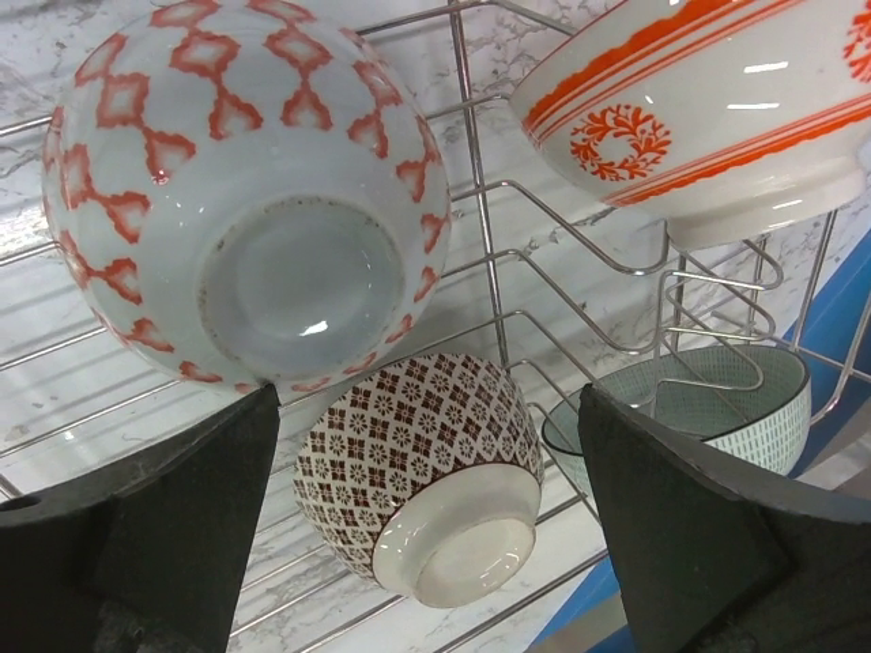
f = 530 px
the brown-patterned bowl near (418,472) lateral offset from jaws ... 3 mm to the left
the glossy ceramic bowl near (247,184) approach depth from fingertips ... 13 mm
the glossy ceramic bowl near (247,184) lateral offset from jaws ... 37 mm to the left
